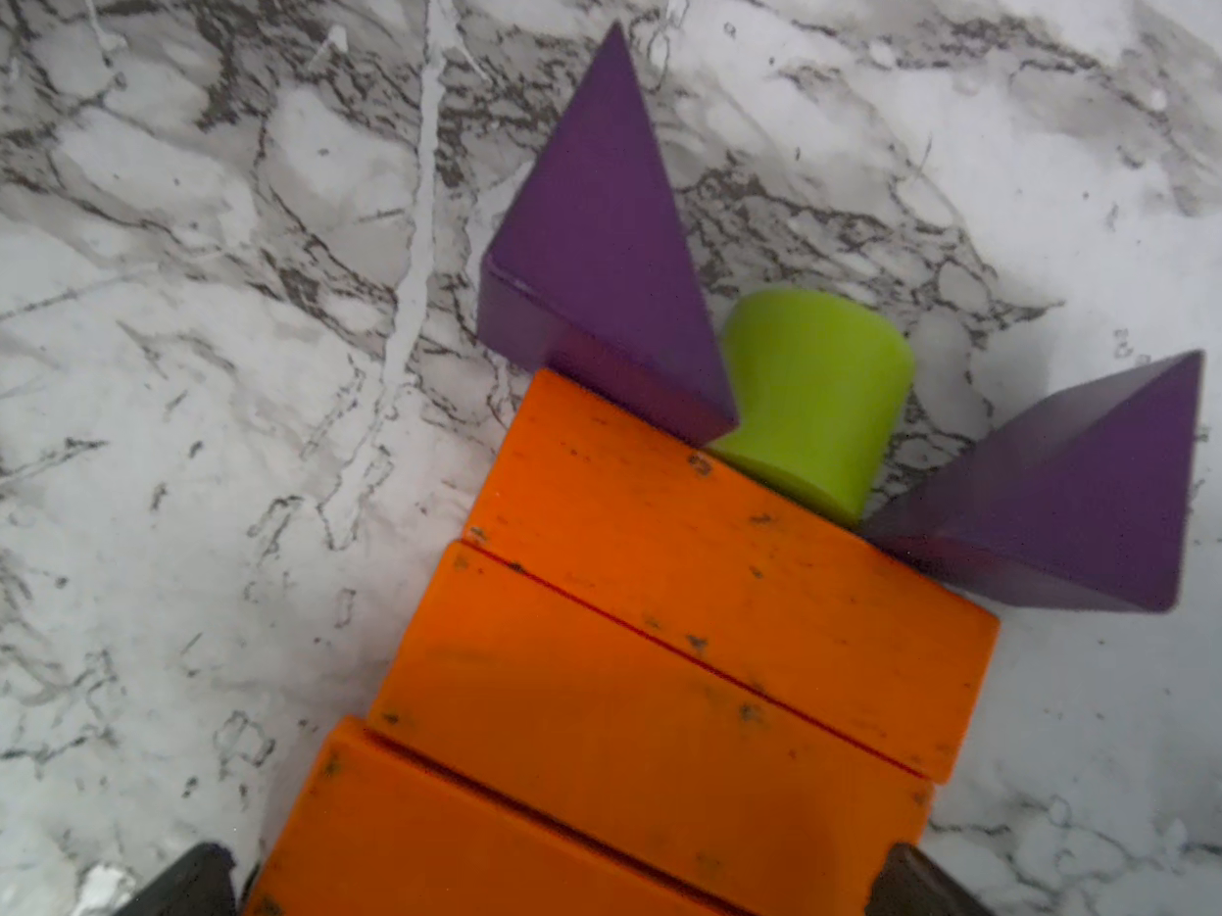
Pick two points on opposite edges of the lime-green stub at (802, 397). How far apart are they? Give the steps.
Actual span ~ 3.2 cm
Edges: (769, 485), (840, 297)
Span in the image = sqrt((840 - 769)**2 + (485 - 297)**2) = 201 px
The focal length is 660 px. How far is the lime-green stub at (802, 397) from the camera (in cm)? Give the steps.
Distance from the camera = focal length * actual span / span in the image = 660 * 3.2 / 201 = 10.5 cm
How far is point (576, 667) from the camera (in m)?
0.102
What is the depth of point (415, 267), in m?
0.118
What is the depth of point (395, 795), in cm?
9.6
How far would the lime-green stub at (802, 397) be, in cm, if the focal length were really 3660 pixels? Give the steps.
Distance from the camera = focal length * actual span / span in the image = 3660 * 3.2 / 201 = 58.3 cm
